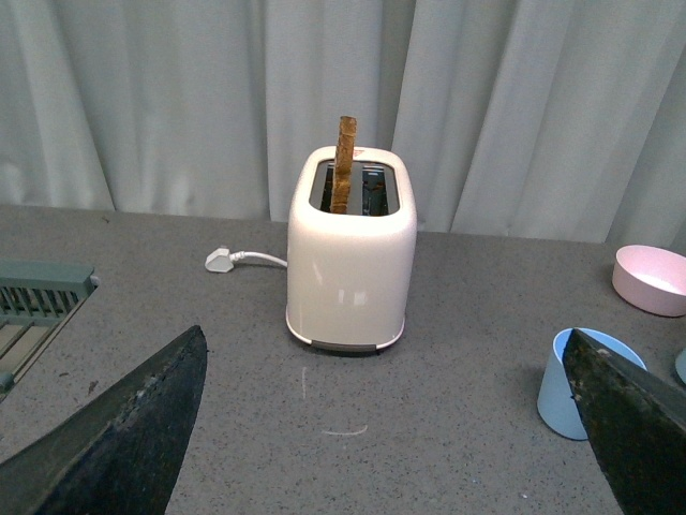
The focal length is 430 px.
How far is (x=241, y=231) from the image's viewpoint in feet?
2.307

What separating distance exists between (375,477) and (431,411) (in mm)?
92

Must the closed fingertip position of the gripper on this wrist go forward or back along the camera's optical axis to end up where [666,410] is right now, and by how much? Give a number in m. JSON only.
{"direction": "back", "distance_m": 0.030}

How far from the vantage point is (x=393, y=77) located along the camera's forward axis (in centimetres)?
61.3

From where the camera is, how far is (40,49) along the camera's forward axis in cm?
58.7

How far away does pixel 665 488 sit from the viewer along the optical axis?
0.072 meters

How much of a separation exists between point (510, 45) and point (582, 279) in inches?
13.65

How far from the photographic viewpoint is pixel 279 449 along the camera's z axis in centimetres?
37.9

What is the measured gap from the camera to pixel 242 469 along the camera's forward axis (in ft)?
1.187

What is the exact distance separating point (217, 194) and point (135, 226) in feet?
0.469

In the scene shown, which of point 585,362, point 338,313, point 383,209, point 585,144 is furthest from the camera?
point 585,144

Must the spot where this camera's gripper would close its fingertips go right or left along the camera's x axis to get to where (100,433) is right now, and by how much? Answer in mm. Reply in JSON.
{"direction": "left", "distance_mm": 46}

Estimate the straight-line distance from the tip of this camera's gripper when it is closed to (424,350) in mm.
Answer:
408

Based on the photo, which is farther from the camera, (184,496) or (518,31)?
(518,31)

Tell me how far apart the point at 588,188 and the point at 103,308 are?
2.366 ft

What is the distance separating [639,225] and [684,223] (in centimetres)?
6.6

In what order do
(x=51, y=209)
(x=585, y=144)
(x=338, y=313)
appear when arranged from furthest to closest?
(x=51, y=209), (x=585, y=144), (x=338, y=313)

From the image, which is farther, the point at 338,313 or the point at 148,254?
the point at 148,254

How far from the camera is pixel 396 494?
0.351 meters

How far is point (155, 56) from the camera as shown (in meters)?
0.600

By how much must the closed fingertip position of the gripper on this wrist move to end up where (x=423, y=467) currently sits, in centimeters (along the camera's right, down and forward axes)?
(6.2, 15.6, 27.0)

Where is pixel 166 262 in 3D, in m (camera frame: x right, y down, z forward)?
(-0.255, -0.002, 0.619)

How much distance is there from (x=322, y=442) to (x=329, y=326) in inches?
4.52

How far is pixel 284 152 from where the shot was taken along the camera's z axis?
665mm

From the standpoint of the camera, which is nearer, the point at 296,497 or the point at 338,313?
the point at 296,497

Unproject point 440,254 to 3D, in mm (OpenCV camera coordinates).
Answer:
(153, -14, 672)

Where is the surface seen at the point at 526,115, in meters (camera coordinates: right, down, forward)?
(0.262, -0.211, 0.604)
